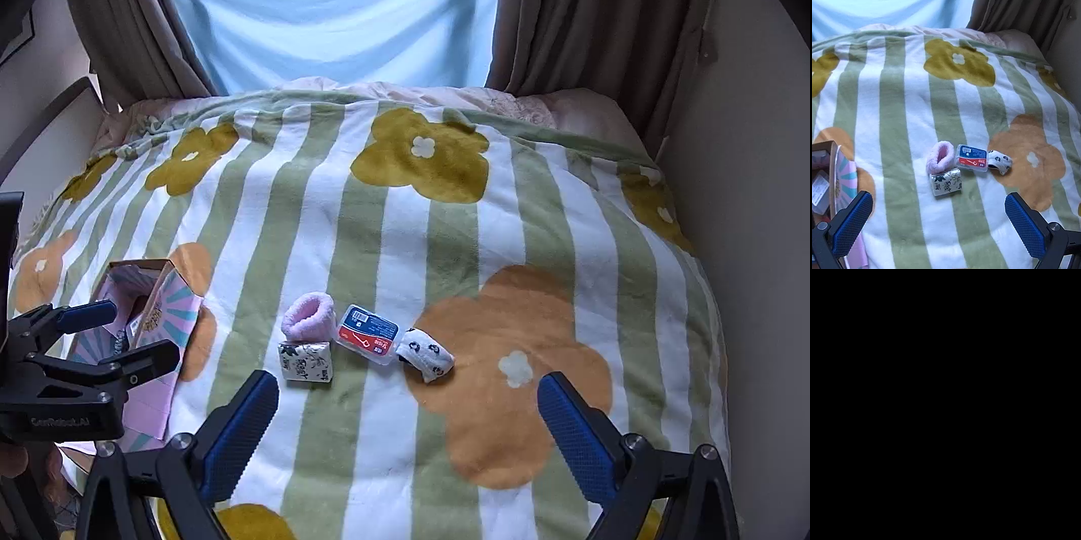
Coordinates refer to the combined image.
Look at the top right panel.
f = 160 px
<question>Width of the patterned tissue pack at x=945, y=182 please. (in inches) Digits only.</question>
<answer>2.5</answer>
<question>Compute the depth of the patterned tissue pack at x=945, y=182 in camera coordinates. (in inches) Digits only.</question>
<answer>12.4</answer>
